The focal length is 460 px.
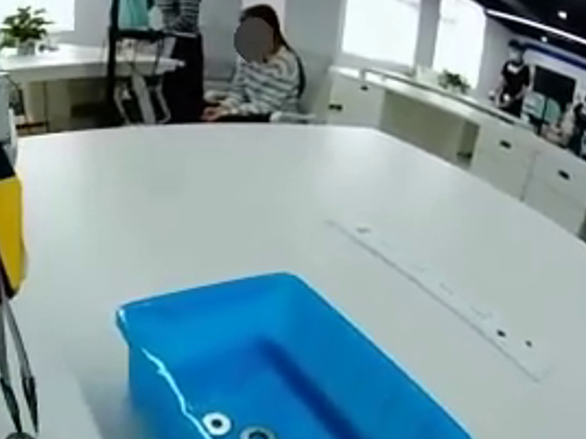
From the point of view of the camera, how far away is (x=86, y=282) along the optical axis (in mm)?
332

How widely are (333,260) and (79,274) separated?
24.0 centimetres

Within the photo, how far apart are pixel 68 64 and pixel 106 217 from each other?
187.1 cm

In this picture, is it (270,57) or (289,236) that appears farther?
(270,57)

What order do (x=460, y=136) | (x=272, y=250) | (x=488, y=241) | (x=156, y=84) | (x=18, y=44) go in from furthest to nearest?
1. (x=460, y=136)
2. (x=18, y=44)
3. (x=156, y=84)
4. (x=488, y=241)
5. (x=272, y=250)

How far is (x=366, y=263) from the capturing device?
468 mm

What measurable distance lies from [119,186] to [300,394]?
364 mm

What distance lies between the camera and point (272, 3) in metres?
4.09

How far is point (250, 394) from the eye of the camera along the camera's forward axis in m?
0.26

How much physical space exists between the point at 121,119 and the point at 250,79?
2.351 ft

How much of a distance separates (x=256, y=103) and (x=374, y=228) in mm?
1770

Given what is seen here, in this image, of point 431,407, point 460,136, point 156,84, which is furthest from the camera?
point 460,136

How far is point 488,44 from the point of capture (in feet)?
19.61

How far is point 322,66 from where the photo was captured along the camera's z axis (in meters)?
2.39

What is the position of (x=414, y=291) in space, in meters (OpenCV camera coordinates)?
(0.120, 0.064, 0.438)

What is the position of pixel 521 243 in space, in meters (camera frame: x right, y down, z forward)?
(0.368, 0.017, 0.675)

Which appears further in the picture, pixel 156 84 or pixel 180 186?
pixel 156 84

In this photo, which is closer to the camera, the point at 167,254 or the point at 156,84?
the point at 167,254

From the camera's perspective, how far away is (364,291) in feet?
1.35

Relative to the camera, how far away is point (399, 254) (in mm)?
505

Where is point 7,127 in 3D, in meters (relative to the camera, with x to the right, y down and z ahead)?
(-0.123, -0.047, 0.177)

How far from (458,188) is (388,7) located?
5.02 meters

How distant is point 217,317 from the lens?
10.75 inches
